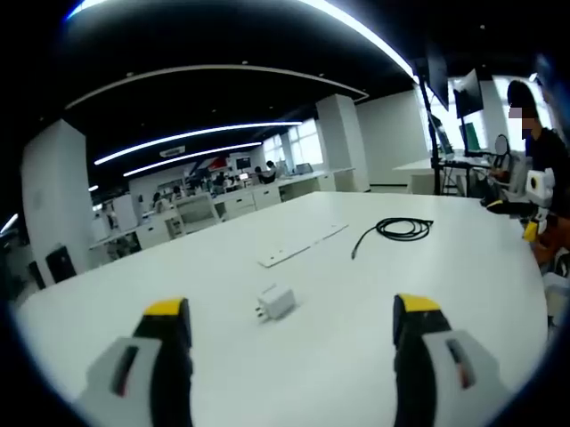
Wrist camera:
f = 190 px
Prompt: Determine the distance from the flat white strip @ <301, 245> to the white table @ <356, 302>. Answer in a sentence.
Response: I get 0.26 m.

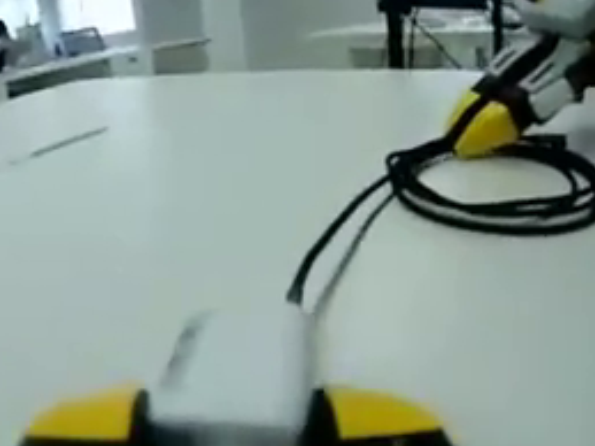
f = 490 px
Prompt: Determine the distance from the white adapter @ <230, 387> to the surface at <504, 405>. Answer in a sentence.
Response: I get 0.09 m.

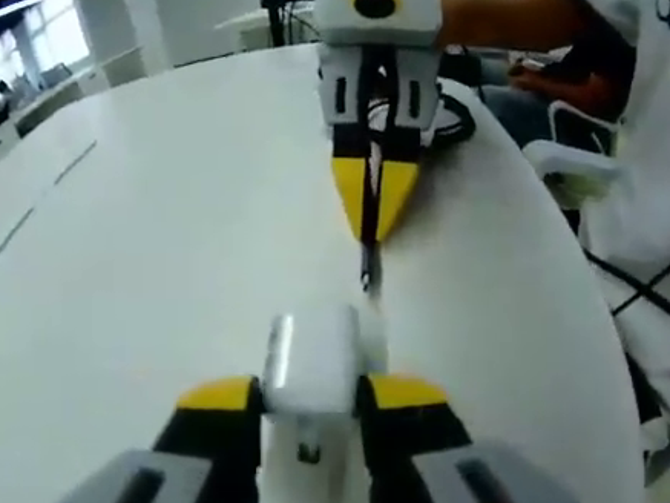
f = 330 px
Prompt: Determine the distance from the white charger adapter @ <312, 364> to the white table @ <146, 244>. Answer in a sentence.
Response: I get 0.18 m.

